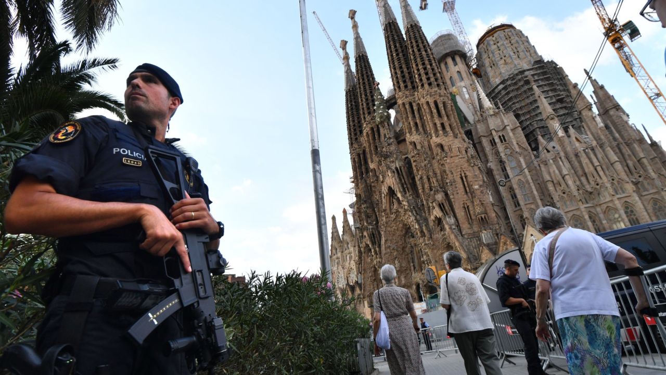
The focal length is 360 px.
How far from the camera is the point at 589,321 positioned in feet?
8.80

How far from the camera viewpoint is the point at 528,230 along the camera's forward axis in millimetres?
20328

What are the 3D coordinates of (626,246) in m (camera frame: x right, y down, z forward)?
(5.55, 1.11, 6.78)

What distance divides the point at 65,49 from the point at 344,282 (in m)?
49.3

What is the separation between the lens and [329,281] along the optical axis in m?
7.05

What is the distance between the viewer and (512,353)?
733 centimetres

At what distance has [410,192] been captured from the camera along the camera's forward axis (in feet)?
107

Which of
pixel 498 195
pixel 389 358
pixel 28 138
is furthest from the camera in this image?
pixel 498 195

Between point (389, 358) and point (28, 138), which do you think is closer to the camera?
point (28, 138)

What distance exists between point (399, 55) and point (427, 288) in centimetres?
2349

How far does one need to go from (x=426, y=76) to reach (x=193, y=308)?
3579 centimetres

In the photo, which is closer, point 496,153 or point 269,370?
point 269,370

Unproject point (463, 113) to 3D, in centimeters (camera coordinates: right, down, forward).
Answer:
(1449, -821, 3972)

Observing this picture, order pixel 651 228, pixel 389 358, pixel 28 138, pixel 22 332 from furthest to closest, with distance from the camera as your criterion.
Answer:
pixel 651 228 > pixel 389 358 > pixel 28 138 > pixel 22 332

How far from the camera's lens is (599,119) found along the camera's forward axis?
30500 mm

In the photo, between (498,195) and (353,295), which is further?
(498,195)

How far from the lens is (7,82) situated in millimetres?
6758

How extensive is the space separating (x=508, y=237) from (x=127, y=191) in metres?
27.9

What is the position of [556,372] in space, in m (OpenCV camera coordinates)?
(3.56, 2.93, 5.70)

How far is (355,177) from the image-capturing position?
4081 centimetres

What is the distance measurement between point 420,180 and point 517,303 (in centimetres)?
2645

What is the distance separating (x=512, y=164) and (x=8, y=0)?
32.8 m

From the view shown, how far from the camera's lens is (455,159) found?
29203 millimetres
